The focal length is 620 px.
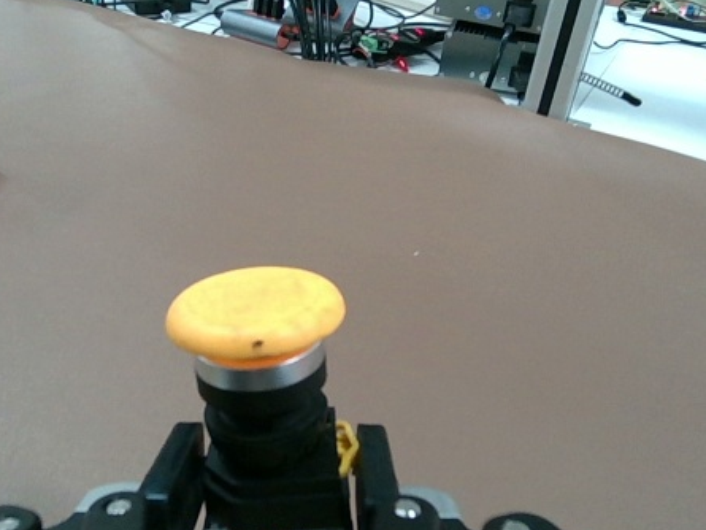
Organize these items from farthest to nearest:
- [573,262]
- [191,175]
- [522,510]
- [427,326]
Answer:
[191,175] > [573,262] > [427,326] > [522,510]

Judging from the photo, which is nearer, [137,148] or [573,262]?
[573,262]

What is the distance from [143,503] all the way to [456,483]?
0.542 feet

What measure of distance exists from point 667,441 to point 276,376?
232 millimetres

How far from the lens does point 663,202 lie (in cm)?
48.1

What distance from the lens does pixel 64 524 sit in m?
0.118

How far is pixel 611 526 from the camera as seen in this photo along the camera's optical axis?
0.809 feet

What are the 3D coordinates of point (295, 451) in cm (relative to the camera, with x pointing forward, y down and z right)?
(13.4, 4.0, -1.3)

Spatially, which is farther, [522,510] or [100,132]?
[100,132]

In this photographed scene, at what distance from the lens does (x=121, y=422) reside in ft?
0.852

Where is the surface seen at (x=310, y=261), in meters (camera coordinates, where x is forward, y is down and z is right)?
(0.372, -0.003, -0.026)

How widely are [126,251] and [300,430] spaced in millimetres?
264

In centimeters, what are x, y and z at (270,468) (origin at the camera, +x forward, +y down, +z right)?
(13.4, 4.4, -1.8)

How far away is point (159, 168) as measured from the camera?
449mm

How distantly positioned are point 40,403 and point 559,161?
43.1 centimetres

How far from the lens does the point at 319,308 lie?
12.7cm

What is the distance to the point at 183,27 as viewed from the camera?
76.5cm

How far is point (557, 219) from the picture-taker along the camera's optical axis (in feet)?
1.456

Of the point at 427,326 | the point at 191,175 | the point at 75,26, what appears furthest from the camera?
the point at 75,26

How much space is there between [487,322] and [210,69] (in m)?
0.444

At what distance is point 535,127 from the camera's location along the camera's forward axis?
1.830 ft

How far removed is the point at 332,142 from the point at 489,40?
0.855 feet

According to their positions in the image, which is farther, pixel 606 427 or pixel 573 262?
pixel 573 262
